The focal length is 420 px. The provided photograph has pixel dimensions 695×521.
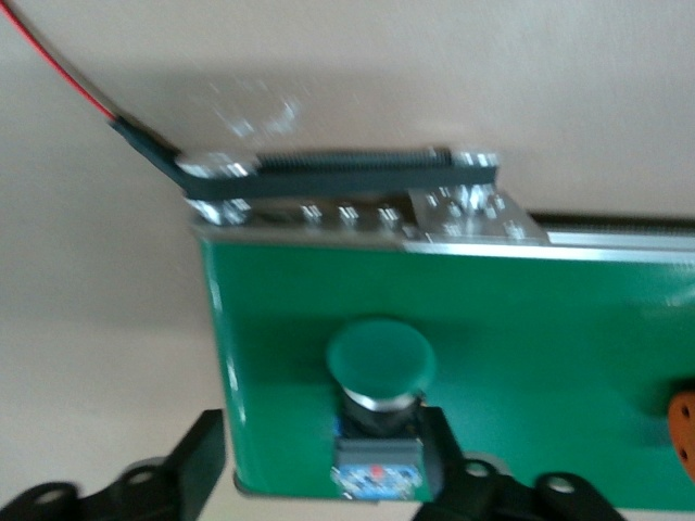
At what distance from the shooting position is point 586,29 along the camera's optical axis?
18.1 cm

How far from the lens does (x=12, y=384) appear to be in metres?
0.28

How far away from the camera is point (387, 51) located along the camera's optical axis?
0.611 feet

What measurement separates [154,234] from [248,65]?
0.10m

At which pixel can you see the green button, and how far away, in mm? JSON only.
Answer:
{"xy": [381, 379], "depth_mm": 162}

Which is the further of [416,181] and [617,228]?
[617,228]

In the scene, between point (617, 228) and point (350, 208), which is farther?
point (617, 228)

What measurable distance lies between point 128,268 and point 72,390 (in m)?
0.12

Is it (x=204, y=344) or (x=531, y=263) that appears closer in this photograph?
(x=531, y=263)

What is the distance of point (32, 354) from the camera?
0.895 ft

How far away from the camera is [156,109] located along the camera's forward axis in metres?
0.20

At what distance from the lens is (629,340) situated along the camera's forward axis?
6.72 inches

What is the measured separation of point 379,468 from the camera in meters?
0.18

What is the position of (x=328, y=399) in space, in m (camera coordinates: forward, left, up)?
(0.191, 0.010, -0.061)

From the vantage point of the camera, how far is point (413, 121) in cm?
20.0

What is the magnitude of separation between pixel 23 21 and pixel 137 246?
0.11m

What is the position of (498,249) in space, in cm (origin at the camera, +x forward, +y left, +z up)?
(15.4, -5.4, 0.6)

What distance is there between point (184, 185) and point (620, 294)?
168mm
